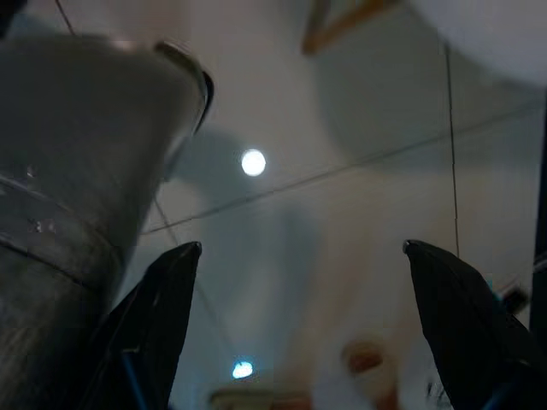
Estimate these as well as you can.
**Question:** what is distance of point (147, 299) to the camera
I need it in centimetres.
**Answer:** 7.6 cm

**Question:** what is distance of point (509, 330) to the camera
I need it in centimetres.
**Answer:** 7.0 cm

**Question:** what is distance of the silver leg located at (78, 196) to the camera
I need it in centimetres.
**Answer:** 9.0 cm

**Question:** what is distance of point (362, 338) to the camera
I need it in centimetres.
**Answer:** 88.3 cm

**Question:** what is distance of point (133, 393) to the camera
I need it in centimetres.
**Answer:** 6.7 cm

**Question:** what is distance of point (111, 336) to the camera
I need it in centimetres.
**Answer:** 6.9 cm

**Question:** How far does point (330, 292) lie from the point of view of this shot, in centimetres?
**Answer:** 83.8 cm

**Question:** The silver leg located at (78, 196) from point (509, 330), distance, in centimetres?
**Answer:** 10.5 cm

